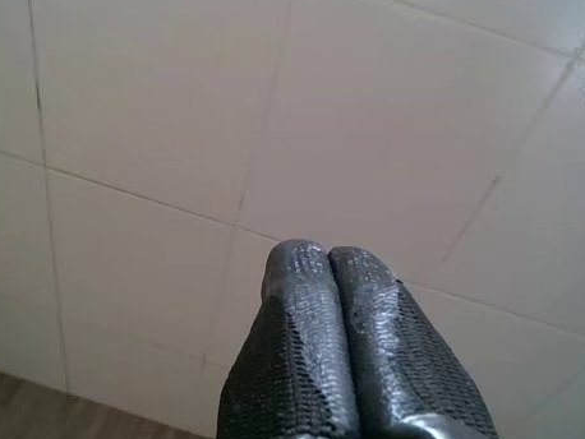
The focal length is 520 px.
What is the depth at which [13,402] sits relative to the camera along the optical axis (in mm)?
810

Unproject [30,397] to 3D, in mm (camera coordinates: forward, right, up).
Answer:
(818, -412, -280)

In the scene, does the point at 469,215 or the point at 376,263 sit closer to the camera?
the point at 376,263

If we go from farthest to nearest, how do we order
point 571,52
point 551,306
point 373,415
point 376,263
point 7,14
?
1. point 551,306
2. point 7,14
3. point 571,52
4. point 376,263
5. point 373,415

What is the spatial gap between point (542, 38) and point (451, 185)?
5.15 inches

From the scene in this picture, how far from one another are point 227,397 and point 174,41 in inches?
14.21

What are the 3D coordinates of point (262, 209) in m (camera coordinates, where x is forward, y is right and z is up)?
(0.477, -0.027, 0.009)

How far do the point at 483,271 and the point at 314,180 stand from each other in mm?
173

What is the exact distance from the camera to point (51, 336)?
0.739 meters

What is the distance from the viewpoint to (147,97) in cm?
42.0

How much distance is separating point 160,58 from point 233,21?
0.069 metres

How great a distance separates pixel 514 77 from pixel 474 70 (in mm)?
27

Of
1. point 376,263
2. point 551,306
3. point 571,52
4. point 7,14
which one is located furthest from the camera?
point 551,306

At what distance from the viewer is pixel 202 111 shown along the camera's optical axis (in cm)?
41.9

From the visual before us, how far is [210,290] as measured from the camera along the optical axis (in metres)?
0.566

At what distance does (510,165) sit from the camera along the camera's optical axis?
39.6 cm

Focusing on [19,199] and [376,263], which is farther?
[19,199]

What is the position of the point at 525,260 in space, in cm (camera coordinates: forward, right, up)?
(44.9, 20.2, -3.6)

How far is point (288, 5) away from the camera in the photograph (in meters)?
0.346

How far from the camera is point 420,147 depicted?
1.315 ft

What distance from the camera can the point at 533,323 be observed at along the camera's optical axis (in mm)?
492

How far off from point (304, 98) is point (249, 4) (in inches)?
3.11
